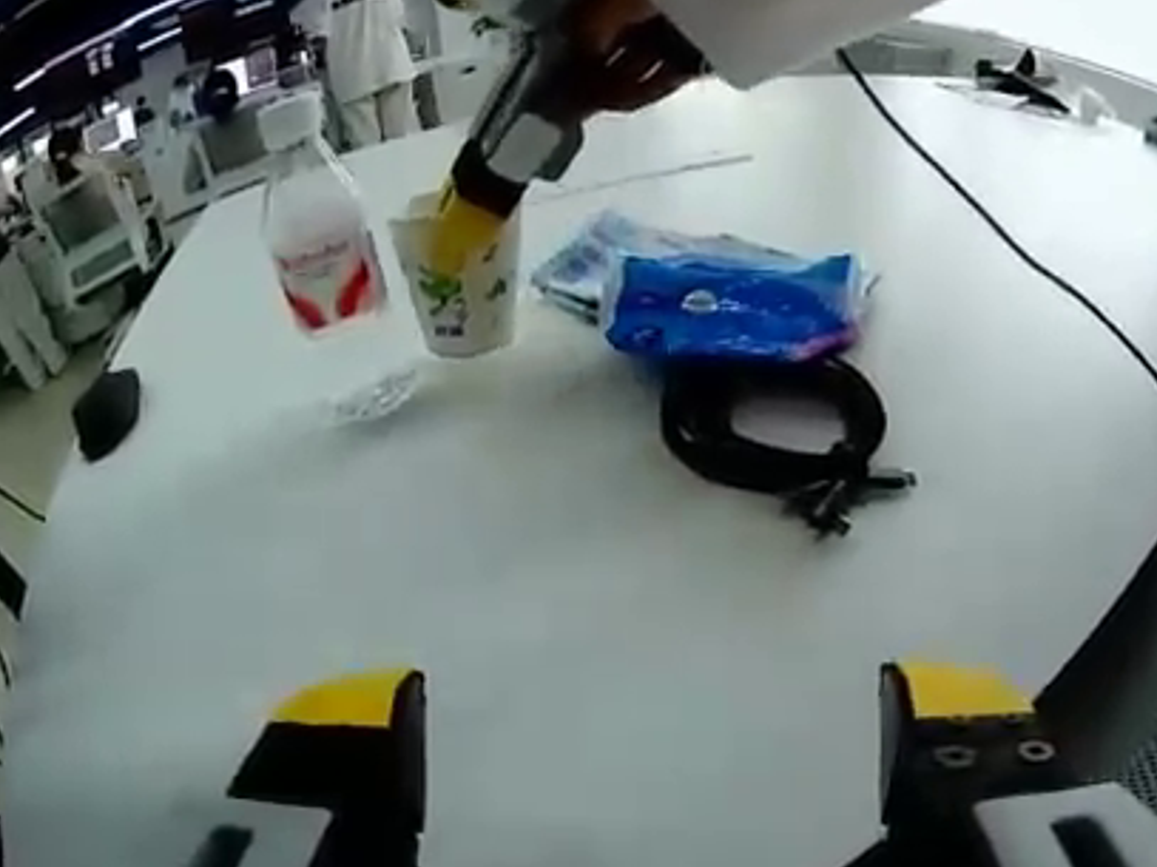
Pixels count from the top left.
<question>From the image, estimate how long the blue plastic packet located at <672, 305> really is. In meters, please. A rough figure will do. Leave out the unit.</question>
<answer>0.13</answer>
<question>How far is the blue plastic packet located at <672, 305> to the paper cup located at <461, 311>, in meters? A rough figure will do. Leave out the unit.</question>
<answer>0.11</answer>
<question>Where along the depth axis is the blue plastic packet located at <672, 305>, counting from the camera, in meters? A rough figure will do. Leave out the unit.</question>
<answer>0.32</answer>
